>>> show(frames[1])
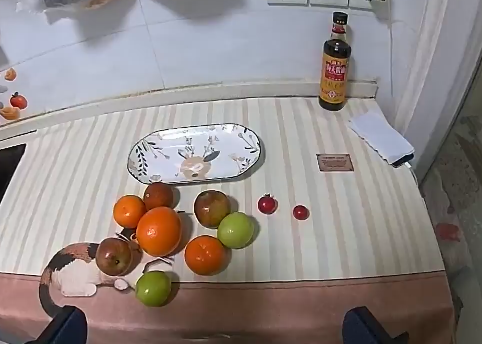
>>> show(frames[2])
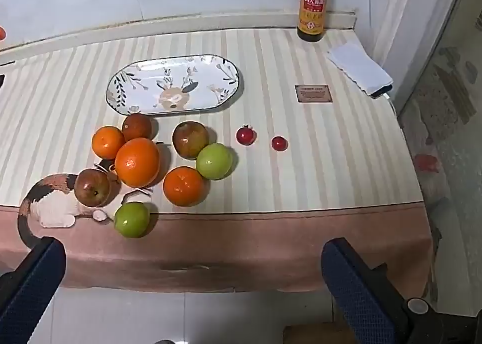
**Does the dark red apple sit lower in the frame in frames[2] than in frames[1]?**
no

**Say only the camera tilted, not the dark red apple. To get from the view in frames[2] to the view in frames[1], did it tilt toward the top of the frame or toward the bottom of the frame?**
toward the top of the frame

